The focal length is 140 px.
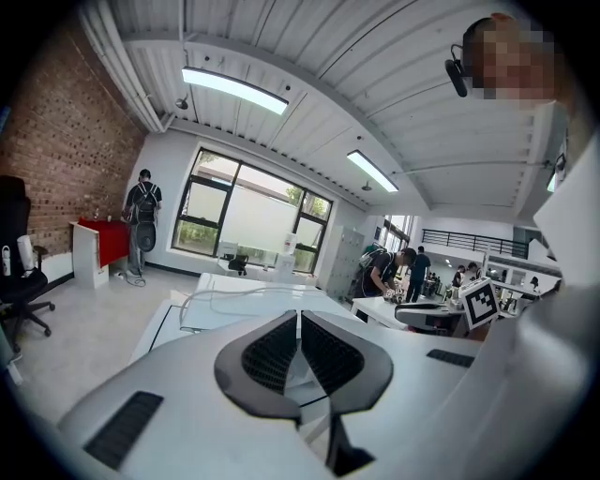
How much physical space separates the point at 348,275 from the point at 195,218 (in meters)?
3.98

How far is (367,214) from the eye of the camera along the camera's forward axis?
4310mm

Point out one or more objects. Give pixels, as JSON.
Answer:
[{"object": "cable", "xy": [225, 292]}]

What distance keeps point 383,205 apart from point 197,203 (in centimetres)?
478.0

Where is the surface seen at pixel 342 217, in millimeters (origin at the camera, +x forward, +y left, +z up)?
(3922, -1211, 711)

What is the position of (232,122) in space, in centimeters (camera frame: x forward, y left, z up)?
(193.0, 118.9, 214.0)

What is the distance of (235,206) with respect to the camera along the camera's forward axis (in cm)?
291.2

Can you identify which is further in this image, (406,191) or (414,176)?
(406,191)

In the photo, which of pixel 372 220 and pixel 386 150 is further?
pixel 372 220

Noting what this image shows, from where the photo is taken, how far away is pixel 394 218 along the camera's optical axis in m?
4.71

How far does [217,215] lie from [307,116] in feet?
8.16

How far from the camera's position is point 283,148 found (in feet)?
8.32

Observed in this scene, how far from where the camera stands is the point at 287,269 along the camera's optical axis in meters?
2.93

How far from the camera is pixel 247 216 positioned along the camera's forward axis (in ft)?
10.03

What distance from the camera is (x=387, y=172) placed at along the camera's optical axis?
2.28 meters

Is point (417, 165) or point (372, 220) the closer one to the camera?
point (417, 165)

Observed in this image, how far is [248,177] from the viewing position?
2.94 meters

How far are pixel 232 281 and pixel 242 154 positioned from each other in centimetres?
304.4
